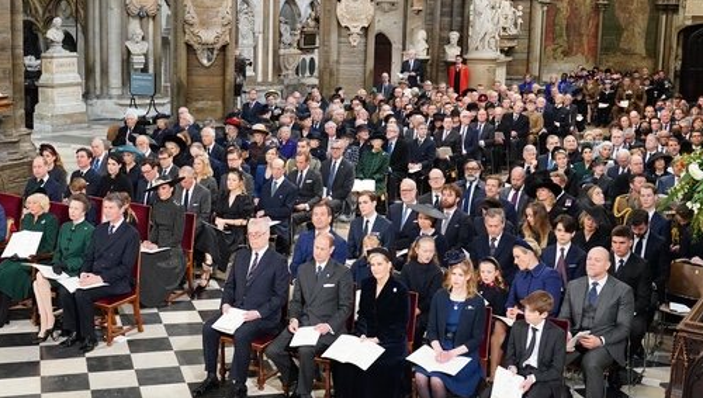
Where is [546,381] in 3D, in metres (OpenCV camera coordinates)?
(1.35, 1.27, 7.35)

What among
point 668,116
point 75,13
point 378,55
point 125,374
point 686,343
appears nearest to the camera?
point 686,343

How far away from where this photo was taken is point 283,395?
8453 millimetres

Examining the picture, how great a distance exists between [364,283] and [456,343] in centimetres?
87

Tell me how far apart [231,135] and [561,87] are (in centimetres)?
1282

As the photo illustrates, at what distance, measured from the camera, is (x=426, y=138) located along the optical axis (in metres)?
15.9

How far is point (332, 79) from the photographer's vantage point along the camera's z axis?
22.7 m

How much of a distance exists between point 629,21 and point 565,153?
2019cm

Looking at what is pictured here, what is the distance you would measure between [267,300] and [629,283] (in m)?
3.04

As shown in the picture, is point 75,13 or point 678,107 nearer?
point 678,107

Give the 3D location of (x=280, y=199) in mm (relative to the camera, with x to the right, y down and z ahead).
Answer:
(-825, 0, 12083)

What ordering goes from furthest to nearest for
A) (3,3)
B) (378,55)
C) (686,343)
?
(378,55) > (3,3) > (686,343)

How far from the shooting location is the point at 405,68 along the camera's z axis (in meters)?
26.1

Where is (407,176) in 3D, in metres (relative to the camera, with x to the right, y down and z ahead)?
(0.81, -0.33, 15.41)

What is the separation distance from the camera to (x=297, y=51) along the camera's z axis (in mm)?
31679

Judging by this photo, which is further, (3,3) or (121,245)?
(3,3)

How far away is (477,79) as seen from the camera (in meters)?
27.2

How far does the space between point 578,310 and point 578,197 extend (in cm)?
399

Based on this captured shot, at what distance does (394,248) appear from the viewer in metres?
10.5

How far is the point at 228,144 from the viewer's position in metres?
14.3

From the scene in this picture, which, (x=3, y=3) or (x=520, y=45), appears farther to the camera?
(x=520, y=45)

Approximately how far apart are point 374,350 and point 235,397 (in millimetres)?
1242

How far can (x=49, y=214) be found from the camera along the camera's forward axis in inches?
401
